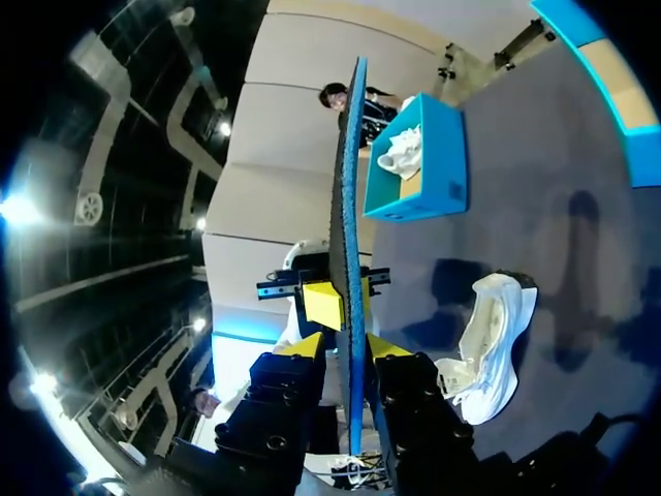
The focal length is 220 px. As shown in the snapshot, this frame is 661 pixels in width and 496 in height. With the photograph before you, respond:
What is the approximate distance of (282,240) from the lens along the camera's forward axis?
165.8 centimetres

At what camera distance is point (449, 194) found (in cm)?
44.2

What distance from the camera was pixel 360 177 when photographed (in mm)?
1936

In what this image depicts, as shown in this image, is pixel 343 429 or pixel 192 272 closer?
pixel 343 429

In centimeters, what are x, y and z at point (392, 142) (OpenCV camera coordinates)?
(15.9, -36.9, 63.7)

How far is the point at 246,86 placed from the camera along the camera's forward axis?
55.17 inches

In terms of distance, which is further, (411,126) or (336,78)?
(336,78)

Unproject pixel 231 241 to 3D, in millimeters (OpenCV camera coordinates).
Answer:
(-892, -102, 1558)

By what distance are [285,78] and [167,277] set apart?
4758mm

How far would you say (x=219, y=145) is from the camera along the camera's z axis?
13.598 feet

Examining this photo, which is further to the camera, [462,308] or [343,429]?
[343,429]

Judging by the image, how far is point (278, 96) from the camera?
4.987ft

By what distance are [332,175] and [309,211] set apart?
1.441ft

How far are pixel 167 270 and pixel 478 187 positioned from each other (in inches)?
217.52

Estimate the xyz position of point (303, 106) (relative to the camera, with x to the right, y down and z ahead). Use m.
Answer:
(-0.373, -1.321, 1.606)

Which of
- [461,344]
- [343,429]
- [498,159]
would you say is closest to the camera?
[461,344]

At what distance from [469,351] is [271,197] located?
1.767 m

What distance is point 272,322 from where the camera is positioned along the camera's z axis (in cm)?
200.2

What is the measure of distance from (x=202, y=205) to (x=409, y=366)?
5.740m

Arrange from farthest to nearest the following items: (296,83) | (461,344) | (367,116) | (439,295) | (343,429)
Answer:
(296,83) > (367,116) > (343,429) > (439,295) > (461,344)

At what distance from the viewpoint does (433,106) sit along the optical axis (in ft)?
1.407

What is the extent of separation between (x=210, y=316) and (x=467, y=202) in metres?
6.183

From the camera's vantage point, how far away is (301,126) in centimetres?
168.4
